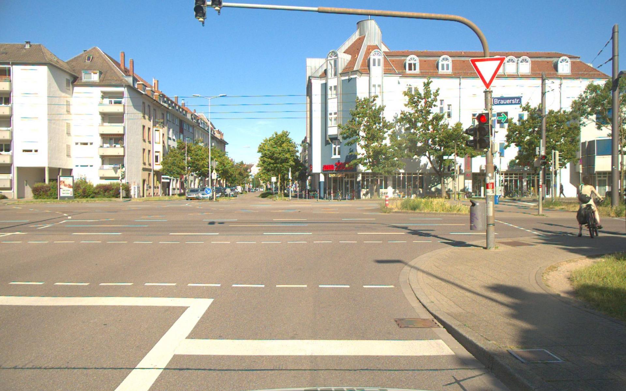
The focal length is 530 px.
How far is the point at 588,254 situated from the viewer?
37.0 feet

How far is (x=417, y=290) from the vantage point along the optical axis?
8171mm

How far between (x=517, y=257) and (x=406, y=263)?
2406mm

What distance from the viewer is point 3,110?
5990 cm

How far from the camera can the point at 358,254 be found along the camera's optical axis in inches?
475

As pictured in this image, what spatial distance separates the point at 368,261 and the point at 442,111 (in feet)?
179

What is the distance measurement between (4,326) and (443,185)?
178ft

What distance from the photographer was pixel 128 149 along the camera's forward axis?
225ft

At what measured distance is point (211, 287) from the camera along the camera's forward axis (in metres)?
8.20

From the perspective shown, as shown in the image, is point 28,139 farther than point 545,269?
Yes

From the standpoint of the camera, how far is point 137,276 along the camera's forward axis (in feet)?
29.8

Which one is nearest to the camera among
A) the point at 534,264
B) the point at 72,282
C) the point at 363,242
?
the point at 72,282

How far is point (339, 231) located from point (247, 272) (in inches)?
303

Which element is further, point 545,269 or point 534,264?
point 534,264

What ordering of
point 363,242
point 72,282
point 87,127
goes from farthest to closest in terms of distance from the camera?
point 87,127 → point 363,242 → point 72,282

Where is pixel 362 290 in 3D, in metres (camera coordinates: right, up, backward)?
(0.70, -1.46, -8.25)

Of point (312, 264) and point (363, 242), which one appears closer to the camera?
point (312, 264)

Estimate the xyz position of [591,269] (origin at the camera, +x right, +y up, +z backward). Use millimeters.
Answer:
(4541, -1218, -8736)

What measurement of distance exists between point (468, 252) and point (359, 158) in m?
41.6

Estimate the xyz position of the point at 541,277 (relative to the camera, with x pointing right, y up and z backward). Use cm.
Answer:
(372, -135, -876)

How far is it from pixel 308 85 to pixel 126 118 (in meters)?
24.1

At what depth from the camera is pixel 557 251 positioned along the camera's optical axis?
1181 centimetres

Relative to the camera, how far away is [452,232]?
1679 centimetres
